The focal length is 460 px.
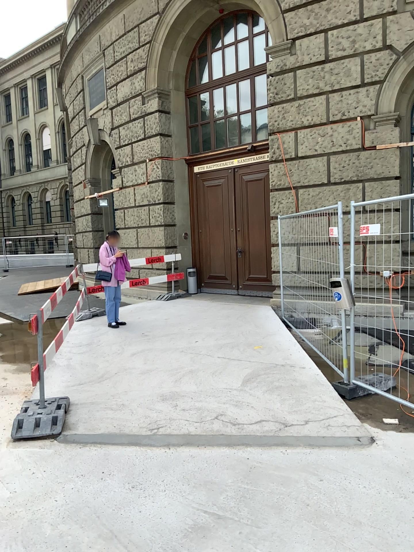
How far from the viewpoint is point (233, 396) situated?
4520mm

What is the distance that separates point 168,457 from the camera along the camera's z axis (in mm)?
3395

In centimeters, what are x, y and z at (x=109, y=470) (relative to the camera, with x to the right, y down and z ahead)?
(-68, 136, 320)

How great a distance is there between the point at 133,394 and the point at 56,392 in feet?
2.67

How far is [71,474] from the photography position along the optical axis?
315 centimetres

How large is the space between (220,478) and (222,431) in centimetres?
74

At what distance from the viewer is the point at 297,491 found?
9.41ft

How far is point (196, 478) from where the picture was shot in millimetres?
3043

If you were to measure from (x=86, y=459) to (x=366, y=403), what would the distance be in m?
2.65

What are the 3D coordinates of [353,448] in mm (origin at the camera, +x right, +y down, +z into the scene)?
(1097, 1310, 3455)

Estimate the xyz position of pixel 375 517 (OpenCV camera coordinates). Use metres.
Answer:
(0.94, 1.37, 2.58)

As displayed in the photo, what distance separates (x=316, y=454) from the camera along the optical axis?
3.37 metres

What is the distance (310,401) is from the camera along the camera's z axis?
14.3 ft

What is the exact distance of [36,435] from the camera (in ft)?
12.2

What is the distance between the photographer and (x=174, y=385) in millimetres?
4844
